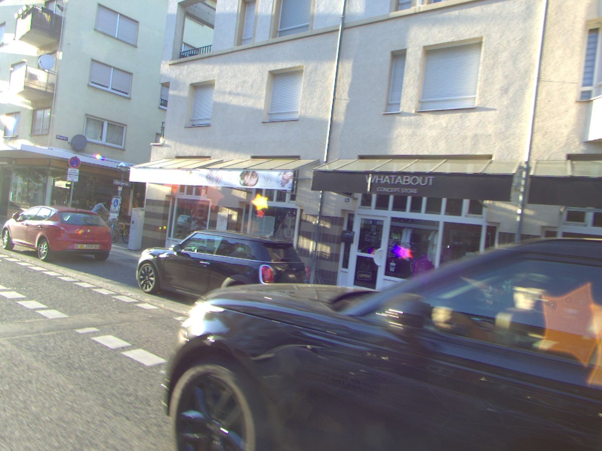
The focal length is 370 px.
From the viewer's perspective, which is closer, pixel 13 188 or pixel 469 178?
pixel 469 178

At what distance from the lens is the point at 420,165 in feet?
30.5

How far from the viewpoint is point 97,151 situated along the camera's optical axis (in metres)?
22.2

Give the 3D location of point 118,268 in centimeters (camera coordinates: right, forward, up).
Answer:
(-500, 1036, -115)

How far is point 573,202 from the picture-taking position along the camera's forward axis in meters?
6.46

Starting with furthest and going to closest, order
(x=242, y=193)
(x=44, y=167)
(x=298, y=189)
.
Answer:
(x=44, y=167) → (x=242, y=193) → (x=298, y=189)

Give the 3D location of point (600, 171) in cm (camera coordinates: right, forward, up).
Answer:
(615, 744, 107)

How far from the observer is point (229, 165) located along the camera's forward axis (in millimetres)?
13225

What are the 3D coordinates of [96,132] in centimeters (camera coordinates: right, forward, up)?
(-1203, 2245, 525)

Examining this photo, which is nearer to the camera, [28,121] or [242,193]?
[242,193]

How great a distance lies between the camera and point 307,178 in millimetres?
11254

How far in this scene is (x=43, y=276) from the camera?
318 inches

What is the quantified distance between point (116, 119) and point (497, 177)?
22166 millimetres

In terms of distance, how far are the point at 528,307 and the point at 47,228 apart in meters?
11.3

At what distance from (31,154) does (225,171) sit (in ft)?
47.2

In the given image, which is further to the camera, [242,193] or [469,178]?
[242,193]

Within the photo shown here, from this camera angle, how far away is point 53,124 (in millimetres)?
20949

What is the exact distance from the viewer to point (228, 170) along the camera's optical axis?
1133cm

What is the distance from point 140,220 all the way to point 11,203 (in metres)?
14.3

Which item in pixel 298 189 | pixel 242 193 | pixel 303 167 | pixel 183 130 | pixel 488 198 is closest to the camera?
pixel 488 198

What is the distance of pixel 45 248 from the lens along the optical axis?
1004 centimetres

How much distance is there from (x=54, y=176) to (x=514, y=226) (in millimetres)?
22380

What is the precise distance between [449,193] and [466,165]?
1.61 m
